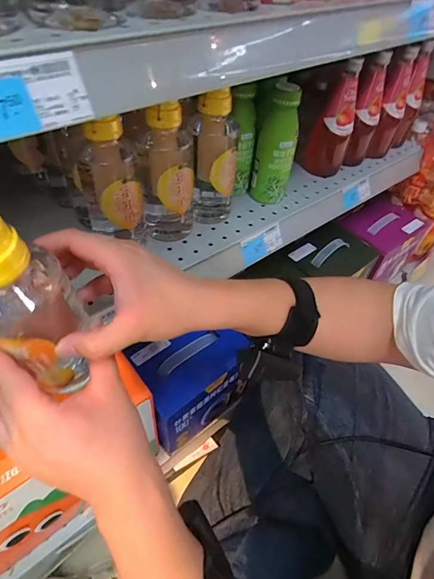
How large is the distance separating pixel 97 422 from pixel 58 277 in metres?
0.107

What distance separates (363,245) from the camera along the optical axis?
0.729 m

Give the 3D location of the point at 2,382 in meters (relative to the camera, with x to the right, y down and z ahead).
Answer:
(-0.142, 0.062, 0.240)

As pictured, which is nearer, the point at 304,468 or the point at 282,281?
the point at 282,281

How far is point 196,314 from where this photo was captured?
300 mm

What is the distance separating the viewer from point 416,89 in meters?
0.636

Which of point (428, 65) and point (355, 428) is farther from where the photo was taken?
point (428, 65)

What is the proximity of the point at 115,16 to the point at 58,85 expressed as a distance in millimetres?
82

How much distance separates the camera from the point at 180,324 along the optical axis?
295mm

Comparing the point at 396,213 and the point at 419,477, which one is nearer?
the point at 419,477

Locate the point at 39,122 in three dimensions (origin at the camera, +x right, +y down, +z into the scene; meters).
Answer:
(-0.115, -0.108, 0.233)

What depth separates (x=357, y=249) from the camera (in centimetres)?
71.9

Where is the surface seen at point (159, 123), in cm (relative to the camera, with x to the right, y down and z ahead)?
(-6.3, -18.3, 39.8)

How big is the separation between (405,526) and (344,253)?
1.477 ft

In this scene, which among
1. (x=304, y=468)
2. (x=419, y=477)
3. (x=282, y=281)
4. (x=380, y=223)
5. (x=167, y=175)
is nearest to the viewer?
(x=282, y=281)

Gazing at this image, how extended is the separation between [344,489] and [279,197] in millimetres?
450

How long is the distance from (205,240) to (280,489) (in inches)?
15.51

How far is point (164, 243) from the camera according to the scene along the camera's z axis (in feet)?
1.636

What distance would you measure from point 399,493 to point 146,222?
514 mm

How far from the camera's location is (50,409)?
0.240 m

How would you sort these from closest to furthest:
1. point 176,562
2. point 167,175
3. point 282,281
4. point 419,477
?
1. point 176,562
2. point 282,281
3. point 167,175
4. point 419,477

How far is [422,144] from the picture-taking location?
742mm

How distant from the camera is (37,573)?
500 millimetres
